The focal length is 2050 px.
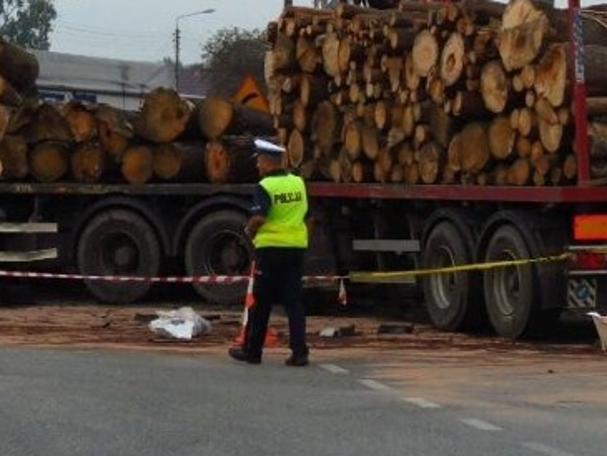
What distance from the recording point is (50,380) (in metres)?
14.1

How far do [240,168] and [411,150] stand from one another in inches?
127

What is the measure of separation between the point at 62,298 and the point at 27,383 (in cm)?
978

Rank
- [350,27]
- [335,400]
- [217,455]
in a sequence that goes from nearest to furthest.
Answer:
[217,455] < [335,400] < [350,27]

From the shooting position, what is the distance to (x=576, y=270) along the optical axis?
667 inches

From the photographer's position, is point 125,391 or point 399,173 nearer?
point 125,391

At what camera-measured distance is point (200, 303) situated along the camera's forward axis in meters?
22.6

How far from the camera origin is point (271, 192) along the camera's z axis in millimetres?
15575

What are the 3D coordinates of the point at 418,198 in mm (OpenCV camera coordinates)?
(1074, -274, 19270)

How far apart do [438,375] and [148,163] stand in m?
8.45

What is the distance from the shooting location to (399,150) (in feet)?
64.8

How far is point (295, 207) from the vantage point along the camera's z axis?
51.5 feet

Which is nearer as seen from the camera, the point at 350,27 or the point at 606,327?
the point at 606,327

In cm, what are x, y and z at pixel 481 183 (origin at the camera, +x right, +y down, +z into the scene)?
(159, -40, 1840)

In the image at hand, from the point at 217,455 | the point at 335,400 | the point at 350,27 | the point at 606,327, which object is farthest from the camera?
the point at 350,27

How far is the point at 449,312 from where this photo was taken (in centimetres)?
1890

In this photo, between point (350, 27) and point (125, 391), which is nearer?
point (125, 391)

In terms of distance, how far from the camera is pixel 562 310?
58.3ft

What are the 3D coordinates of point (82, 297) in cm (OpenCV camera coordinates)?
(-255, 80, 2356)

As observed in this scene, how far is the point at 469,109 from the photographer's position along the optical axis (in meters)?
18.3

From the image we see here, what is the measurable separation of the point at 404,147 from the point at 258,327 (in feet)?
15.1

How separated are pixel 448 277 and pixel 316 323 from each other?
1.82 meters

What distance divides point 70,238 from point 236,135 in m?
2.21
